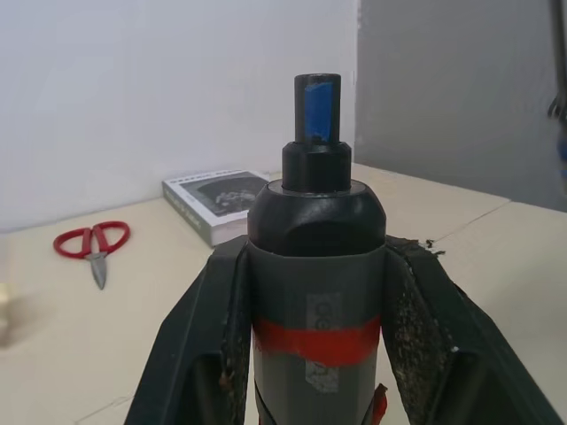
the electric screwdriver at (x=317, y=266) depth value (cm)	7.4
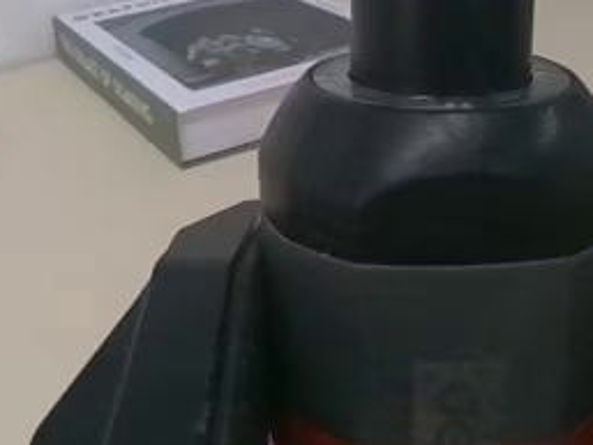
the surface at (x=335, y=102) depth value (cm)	7.8
